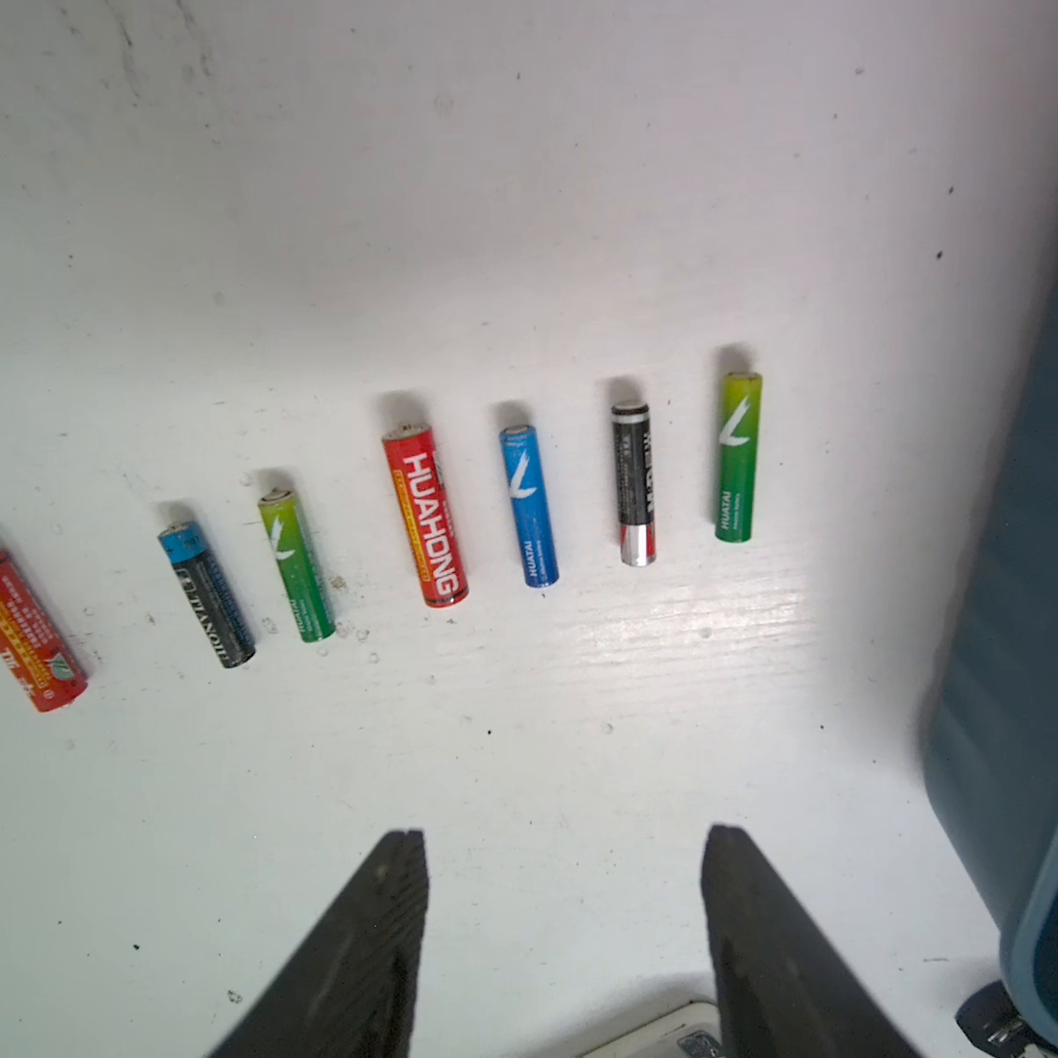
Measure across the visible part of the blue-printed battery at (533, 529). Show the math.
Physical size ≈ 4.4 cm
Edges: (516, 426), (543, 587)
Size in pixels = √((543 - 516)² + (587 - 426)²) = 163 px
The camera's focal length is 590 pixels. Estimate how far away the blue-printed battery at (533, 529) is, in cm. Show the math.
Distance from the camera = focal length · physical size / size in pixels = 590 · 4.4 / 163 = 15.9 cm
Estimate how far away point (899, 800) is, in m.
0.210
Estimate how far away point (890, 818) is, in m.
0.213
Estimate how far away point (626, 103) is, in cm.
13.7
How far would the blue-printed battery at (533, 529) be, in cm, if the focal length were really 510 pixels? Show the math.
Distance from the camera = focal length · physical size / size in pixels = 510 · 4.4 / 163 = 13.8 cm
